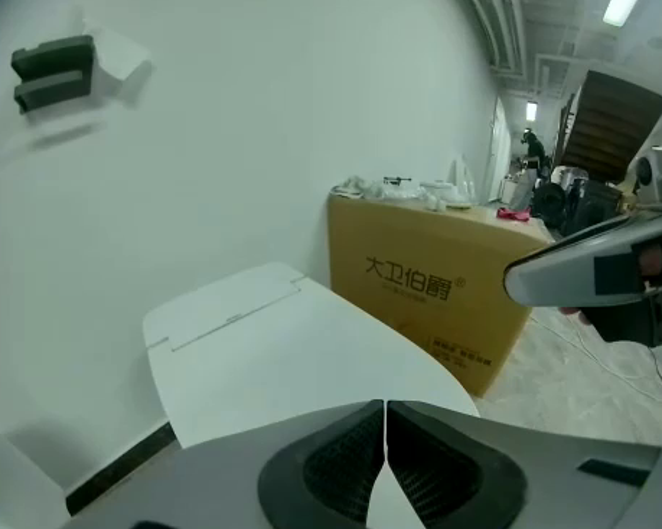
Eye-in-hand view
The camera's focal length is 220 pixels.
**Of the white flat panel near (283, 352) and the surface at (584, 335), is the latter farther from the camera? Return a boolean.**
true

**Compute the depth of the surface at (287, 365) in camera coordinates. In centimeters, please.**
33.6 centimeters

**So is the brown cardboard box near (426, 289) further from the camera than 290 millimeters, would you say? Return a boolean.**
true

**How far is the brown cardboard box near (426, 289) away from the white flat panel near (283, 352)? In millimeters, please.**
506 millimeters

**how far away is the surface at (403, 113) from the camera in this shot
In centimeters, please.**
108.9 centimeters

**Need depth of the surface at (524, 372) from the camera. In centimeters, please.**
65.9 centimeters

